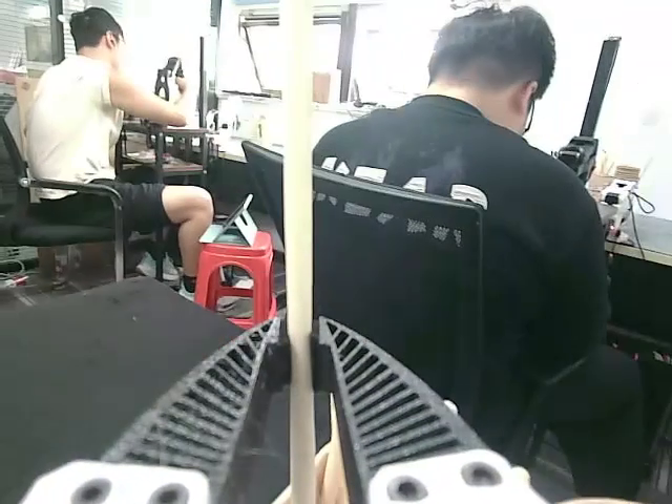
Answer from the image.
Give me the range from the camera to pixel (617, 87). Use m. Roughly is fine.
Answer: ~1.57 m
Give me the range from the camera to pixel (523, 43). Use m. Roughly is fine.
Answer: ~0.66 m
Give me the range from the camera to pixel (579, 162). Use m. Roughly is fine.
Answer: ~0.91 m
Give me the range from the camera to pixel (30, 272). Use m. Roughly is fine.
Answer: ~2.05 m
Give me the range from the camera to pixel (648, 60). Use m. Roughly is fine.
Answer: ~1.52 m
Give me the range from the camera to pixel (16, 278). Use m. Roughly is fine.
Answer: ~1.98 m
